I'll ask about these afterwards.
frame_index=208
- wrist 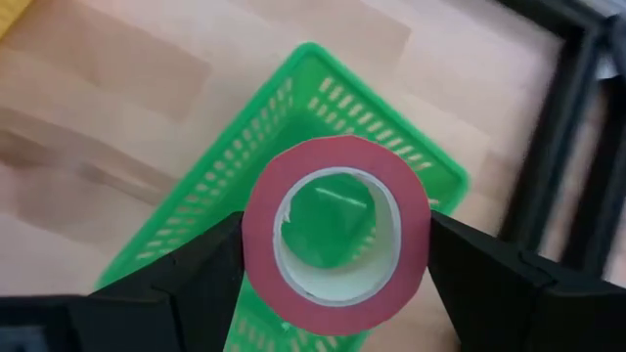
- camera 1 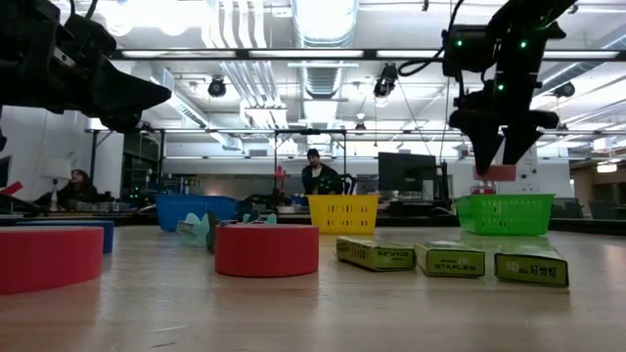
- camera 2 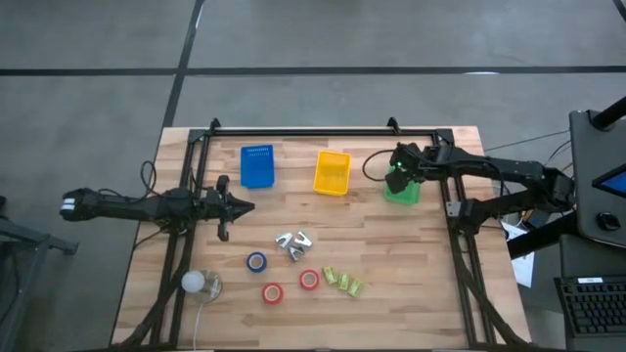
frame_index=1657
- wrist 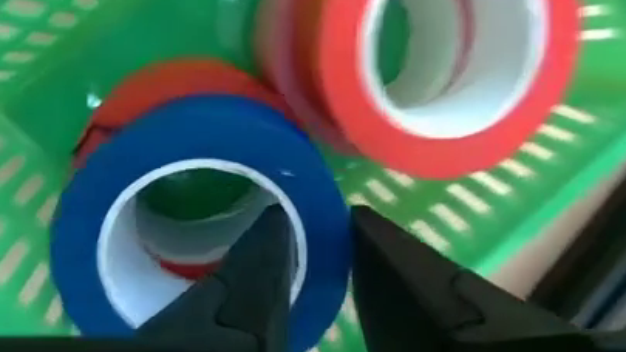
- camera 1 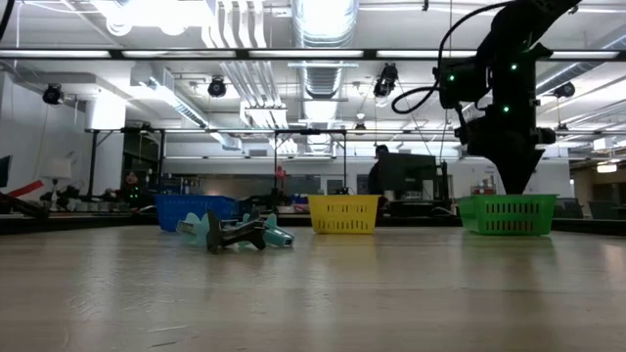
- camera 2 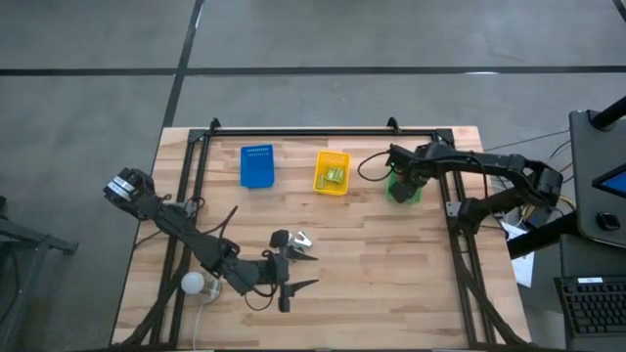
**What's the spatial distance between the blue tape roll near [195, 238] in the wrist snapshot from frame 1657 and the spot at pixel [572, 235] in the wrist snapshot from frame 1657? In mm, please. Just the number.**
147

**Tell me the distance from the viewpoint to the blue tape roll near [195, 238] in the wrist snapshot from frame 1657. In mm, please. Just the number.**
138

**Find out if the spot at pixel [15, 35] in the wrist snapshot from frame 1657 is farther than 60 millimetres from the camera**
yes

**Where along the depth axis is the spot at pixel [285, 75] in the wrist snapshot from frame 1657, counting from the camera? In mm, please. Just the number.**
117

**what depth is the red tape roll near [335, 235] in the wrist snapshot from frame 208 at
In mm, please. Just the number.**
212

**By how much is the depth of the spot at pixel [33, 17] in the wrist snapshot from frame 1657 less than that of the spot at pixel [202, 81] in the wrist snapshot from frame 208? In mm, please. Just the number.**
96

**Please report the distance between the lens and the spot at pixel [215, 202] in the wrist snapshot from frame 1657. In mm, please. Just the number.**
154

